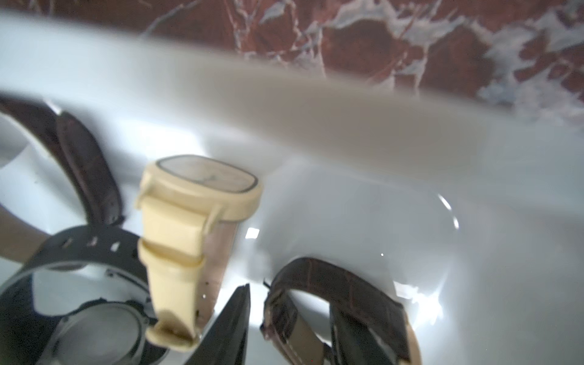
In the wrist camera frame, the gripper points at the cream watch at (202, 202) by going up.
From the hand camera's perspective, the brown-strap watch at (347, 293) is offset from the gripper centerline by 1.7cm up.
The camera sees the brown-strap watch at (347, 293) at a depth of 7.8cm.
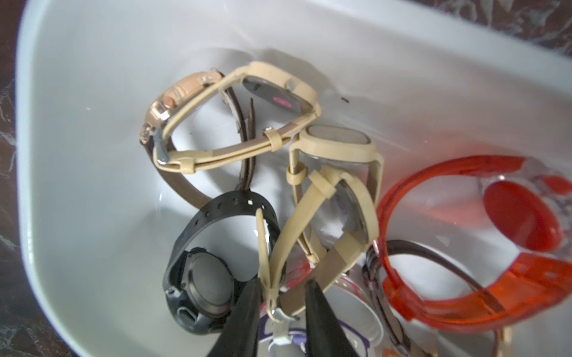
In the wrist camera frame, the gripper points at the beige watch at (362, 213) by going up.
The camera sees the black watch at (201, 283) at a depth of 11.4cm.
